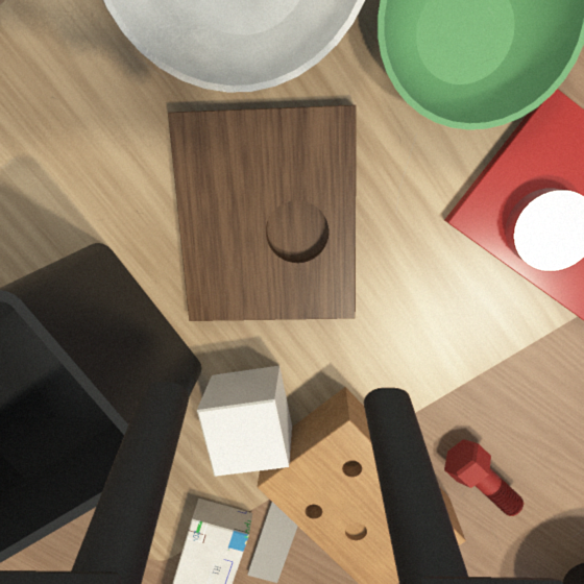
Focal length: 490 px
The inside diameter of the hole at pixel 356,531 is 14 mm.
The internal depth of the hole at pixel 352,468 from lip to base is 10 mm.
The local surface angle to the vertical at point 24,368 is 90°.
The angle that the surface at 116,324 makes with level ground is 90°.
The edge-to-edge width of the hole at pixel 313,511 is 11 mm.
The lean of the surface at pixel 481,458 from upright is 30°.
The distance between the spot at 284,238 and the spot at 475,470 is 186 mm.
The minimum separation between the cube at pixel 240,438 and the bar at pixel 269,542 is 56 mm.
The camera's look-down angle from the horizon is 72°.
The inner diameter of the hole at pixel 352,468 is 12 mm.
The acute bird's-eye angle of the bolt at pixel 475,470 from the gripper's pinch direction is 42°.
